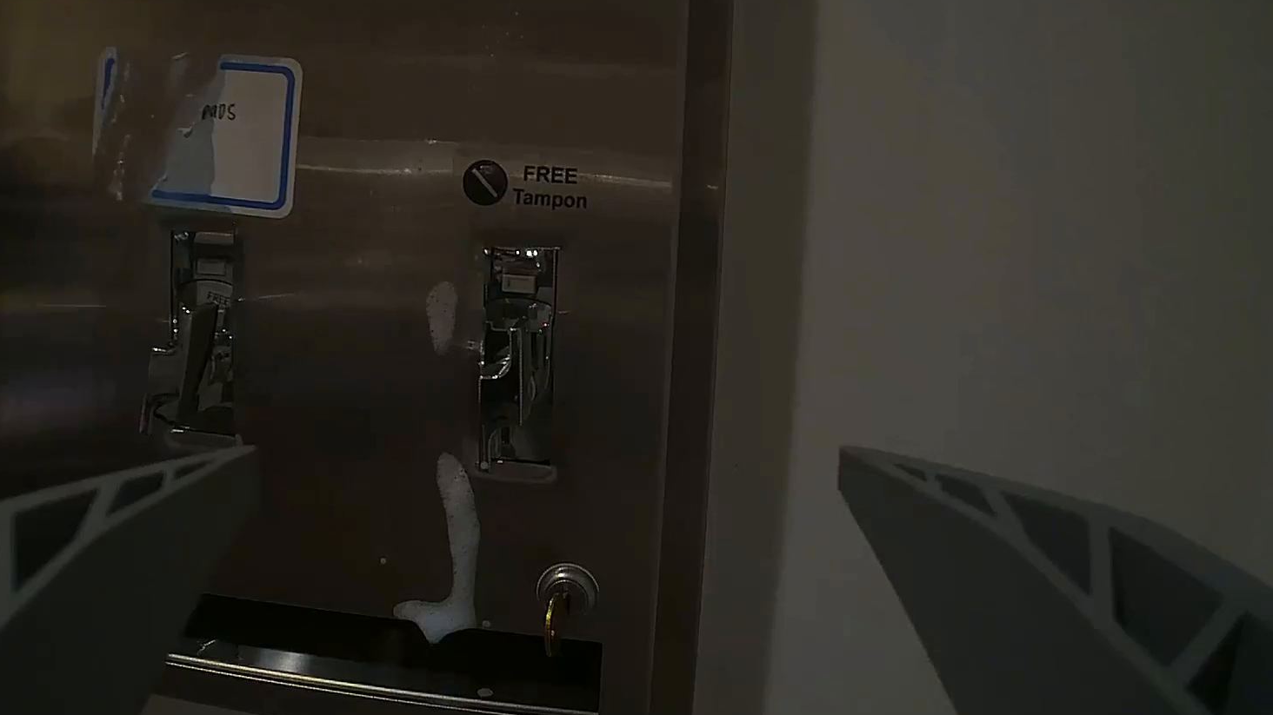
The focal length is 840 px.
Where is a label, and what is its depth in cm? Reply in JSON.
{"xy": [229, 159], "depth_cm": 31.3}
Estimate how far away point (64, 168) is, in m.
0.321
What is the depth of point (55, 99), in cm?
31.9
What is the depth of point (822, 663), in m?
0.359
